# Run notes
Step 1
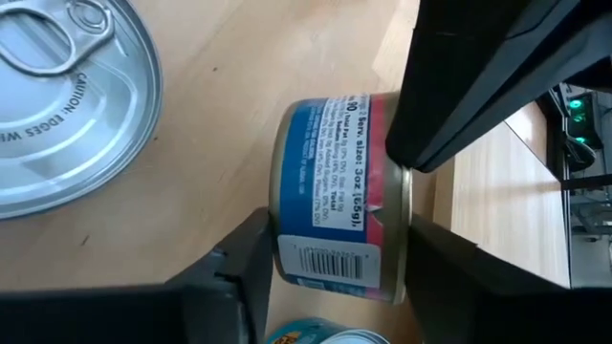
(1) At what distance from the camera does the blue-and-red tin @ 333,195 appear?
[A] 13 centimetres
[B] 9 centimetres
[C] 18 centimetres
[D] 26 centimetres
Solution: B
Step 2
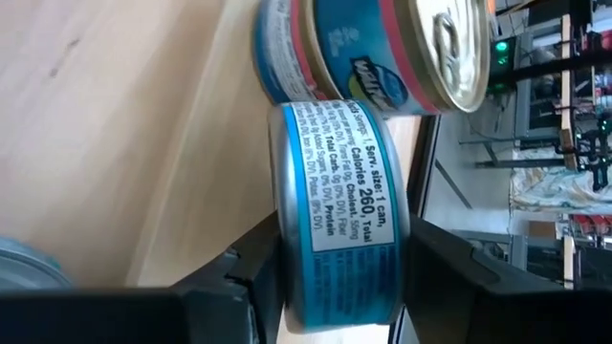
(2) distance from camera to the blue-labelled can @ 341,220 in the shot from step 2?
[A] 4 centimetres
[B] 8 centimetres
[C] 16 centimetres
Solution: B
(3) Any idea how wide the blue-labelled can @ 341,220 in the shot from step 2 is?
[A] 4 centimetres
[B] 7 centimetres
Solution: A
